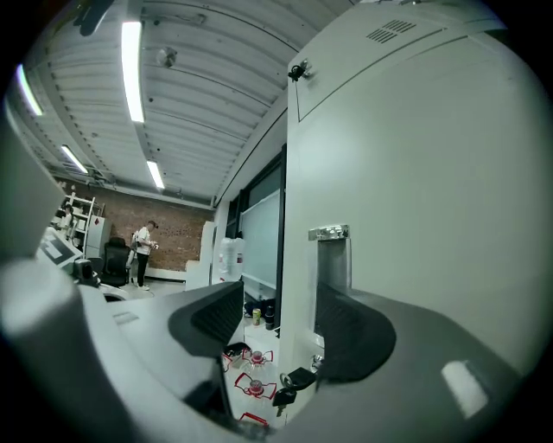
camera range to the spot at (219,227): 3.49 metres
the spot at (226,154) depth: 2.23 metres
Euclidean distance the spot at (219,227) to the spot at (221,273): 2.52 metres
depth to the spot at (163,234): 3.31 metres
